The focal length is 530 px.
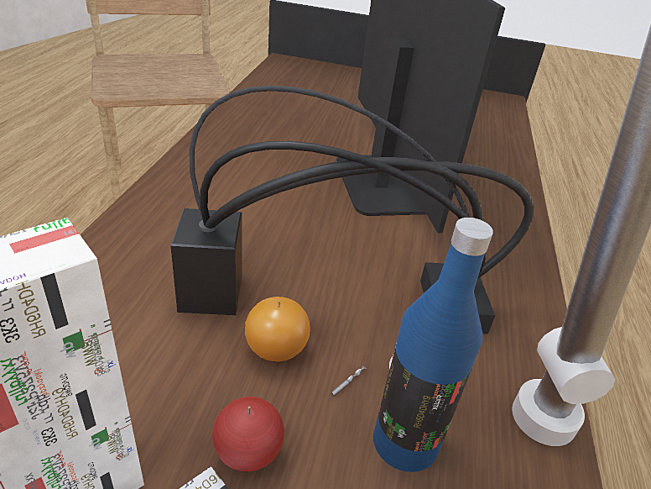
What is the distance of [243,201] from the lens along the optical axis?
0.63 metres

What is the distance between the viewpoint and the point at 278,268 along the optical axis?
0.84 metres

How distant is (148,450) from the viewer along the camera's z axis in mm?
575

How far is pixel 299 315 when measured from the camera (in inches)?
26.12

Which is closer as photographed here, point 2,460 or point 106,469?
point 2,460

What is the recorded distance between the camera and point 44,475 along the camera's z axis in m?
0.44

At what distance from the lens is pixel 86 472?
0.48 metres

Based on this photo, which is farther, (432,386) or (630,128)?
(432,386)

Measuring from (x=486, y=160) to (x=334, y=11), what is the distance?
681 mm

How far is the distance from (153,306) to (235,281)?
0.13 meters

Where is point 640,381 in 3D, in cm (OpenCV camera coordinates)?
(91.5, 39.9, 155.1)

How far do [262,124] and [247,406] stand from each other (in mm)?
826

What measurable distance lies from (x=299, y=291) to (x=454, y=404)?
33.1 centimetres

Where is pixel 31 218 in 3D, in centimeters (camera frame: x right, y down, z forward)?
(-104.1, -9.3, 189.4)

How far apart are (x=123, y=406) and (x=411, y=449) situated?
0.29 meters

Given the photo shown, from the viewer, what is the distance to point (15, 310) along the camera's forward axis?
0.35 meters

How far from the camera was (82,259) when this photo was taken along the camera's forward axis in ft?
1.19

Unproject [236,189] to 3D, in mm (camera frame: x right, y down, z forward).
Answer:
(-167, -104, 1010)

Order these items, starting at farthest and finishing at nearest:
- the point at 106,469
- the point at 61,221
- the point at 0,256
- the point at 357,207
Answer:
the point at 357,207 → the point at 106,469 → the point at 61,221 → the point at 0,256

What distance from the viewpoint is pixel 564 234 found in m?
2.14

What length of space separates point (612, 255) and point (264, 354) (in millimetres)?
396

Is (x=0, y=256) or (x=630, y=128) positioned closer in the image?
(x=0, y=256)

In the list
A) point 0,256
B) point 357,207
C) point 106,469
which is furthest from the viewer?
point 357,207
